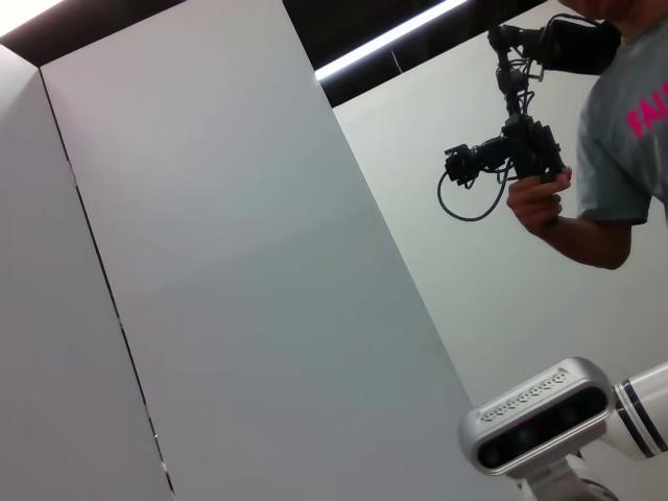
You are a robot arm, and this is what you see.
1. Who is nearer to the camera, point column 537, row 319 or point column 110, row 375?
point column 110, row 375
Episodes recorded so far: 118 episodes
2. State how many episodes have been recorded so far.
118 episodes
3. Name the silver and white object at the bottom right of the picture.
a depth camera
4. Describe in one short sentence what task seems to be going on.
Someone seems to be moving a black jointed device by hand, perhaps to guide a robot.
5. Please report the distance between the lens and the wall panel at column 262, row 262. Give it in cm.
93.7 centimeters
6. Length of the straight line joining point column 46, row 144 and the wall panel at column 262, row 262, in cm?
39.2 centimeters
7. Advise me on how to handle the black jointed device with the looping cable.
Hold it by its solid body and avoid pulling or snagging the cable.
